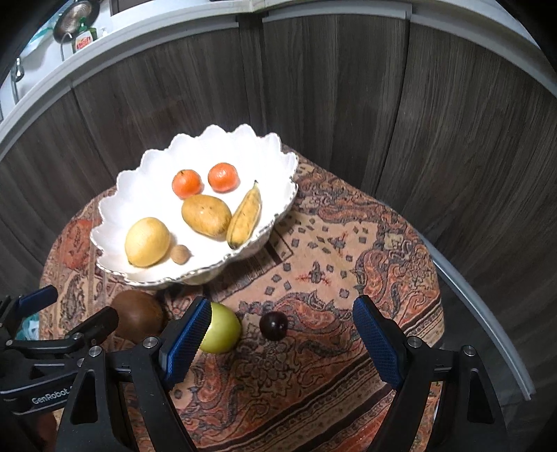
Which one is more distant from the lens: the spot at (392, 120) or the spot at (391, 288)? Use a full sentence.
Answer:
Seen from the camera, of the spot at (392, 120) and the spot at (391, 288) the further one is the spot at (392, 120).
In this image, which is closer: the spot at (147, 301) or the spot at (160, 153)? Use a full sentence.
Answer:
Checking the spot at (147, 301) against the spot at (160, 153), the one with less depth is the spot at (147, 301).
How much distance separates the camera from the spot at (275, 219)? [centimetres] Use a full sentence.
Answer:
Along the camera's viewing axis, the spot at (275, 219) is 20.4 centimeters out.
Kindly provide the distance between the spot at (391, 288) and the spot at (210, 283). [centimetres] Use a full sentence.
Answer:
The segment joining the spot at (391, 288) and the spot at (210, 283) has a length of 20.1 centimeters.
